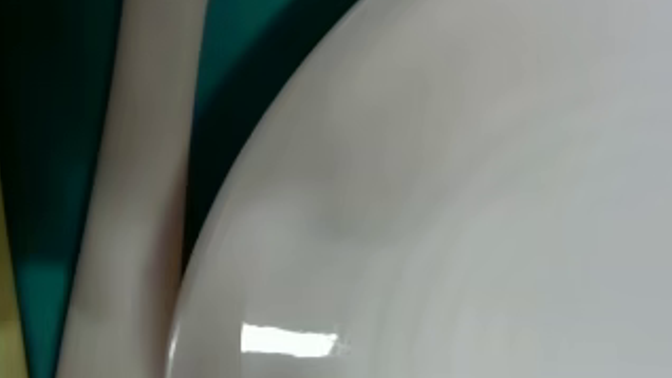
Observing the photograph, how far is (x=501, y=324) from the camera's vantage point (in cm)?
13.8

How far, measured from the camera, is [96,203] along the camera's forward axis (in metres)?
0.108

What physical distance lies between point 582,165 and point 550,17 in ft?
0.097

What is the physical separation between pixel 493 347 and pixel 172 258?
6.7 centimetres

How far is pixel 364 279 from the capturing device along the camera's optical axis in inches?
4.92

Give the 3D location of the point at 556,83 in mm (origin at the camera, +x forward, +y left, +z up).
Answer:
(121, -37, 18)

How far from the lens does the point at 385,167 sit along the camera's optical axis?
11.7 centimetres

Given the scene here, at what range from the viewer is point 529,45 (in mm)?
116

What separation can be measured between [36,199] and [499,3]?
80 millimetres

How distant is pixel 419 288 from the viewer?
0.130 meters

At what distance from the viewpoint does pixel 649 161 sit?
0.438ft

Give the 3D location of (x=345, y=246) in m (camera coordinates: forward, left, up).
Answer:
(0.121, -0.001, -0.010)

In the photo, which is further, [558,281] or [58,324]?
[558,281]

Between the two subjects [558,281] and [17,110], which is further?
[558,281]

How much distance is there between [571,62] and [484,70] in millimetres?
16

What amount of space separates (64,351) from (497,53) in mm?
89

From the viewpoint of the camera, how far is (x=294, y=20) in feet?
0.364

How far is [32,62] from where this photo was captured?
0.099 metres

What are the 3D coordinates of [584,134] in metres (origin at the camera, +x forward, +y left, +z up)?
(0.127, -0.044, 0.010)

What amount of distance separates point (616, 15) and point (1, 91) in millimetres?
99
